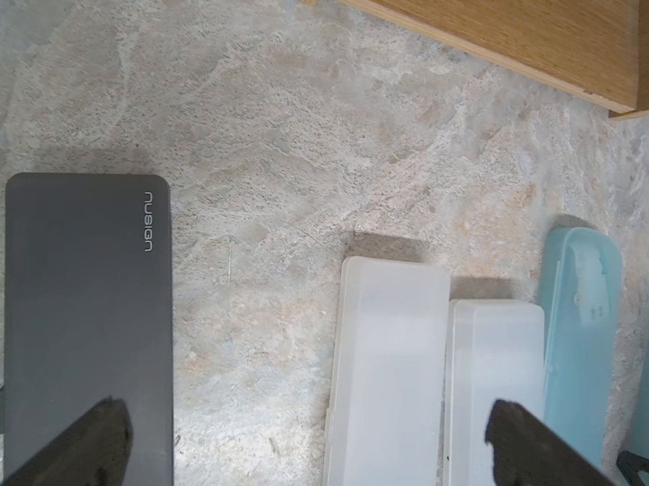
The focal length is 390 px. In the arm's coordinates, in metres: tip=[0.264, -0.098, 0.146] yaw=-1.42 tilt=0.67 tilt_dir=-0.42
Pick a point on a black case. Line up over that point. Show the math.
Black case: at (87, 231)
Going straight down, the gripper lands at: (218, 305)
Gap right in the picture ≈ -0.063 m
Gap up in the picture ≈ 0.040 m
Picture right, in the arm's axes = (cos(yaw), sin(yaw)) = (cos(-1.42), sin(-1.42)) = (0.150, -0.989)
Picture up, in the arm's axes = (-sin(yaw), cos(yaw)) = (0.989, 0.150)
Move = gap right × picture right + gap up × picture up = -0.063 × (0.150, -0.989) + 0.040 × (0.989, 0.150) = (0.030, 0.068) m
Target = tip + move = (0.264, -0.098) + (0.030, 0.068) = (0.294, -0.030) m
Length of the move = √(0.030² + 0.068²) = 0.074 m
Lined up already (within 0.02 m)? 0.074 ≥ 0.02, so no
